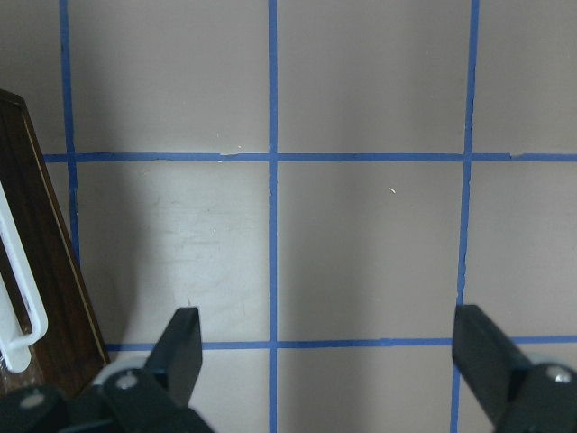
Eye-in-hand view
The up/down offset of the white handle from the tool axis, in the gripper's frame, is 0.10 m down.
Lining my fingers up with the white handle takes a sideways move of 0.25 m to the left.
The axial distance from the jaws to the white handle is 0.16 m.
